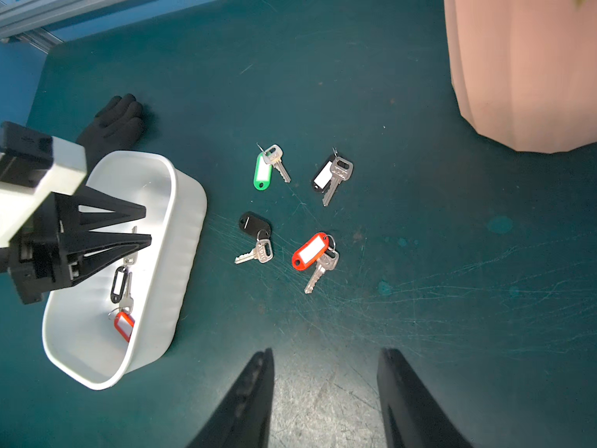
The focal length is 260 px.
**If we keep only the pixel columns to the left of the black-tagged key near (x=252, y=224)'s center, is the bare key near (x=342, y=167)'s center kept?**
no

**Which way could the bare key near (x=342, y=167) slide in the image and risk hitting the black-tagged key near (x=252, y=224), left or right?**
left

